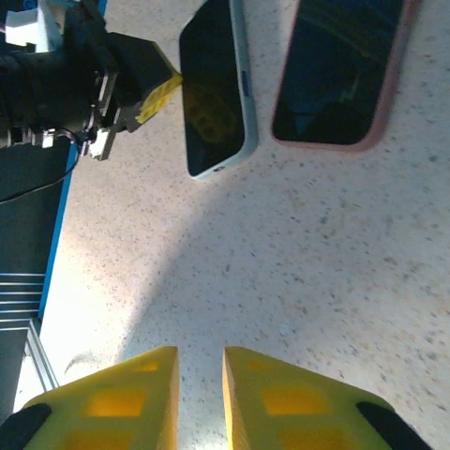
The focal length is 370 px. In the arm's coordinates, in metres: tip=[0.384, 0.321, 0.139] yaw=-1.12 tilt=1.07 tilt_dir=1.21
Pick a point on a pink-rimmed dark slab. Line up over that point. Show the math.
Pink-rimmed dark slab: at (337, 70)
Going straight down, the gripper lands at: (412, 339)
Error right in the image ≈ -0.014 m
Error up in the image ≈ 0.145 m
Image right, in the arm's axes = (cos(yaw), sin(yaw)) = (cos(-1.12), sin(-1.12)) = (0.436, -0.900)
Image up, in the arm's axes = (-sin(yaw), cos(yaw)) = (0.900, 0.436)
Move = error right × image right + error up × image up = -0.014 × (0.436, -0.900) + 0.145 × (0.900, 0.436) = (0.124, 0.076) m
Target = tip + move = (0.384, 0.321) + (0.124, 0.076) = (0.508, 0.397) m
Distance to move = √(0.124² + 0.076²) = 0.145 m
Lined up already (within 0.02 m)? 0.145 ≥ 0.02, so no
